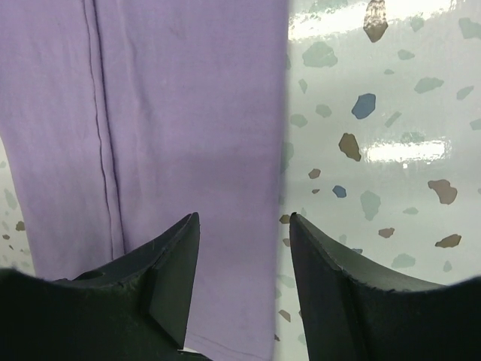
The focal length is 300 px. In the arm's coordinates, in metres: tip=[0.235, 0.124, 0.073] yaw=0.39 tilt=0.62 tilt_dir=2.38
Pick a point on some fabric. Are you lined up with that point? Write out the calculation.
Fabric: at (184, 137)
Going straight down, the gripper lands at: (270, 183)
Offset right in the image ≈ -0.063 m
Offset up in the image ≈ 0.030 m
Image right, in the arm's axes = (cos(yaw), sin(yaw)) = (cos(0.39), sin(0.39)) = (0.925, 0.380)
Image up, in the arm's axes = (-sin(yaw), cos(yaw)) = (-0.380, 0.925)
Move = offset right × image right + offset up × image up = -0.063 × (0.925, 0.380) + 0.030 × (-0.380, 0.925) = (-0.070, 0.004) m
New position = tip + move = (0.235, 0.124) + (-0.070, 0.004) = (0.165, 0.128) m
Distance to move = √((-0.070)² + 0.004²) = 0.070 m
Lined up (within 0.02 m)? 0.070 ≥ 0.02, so no
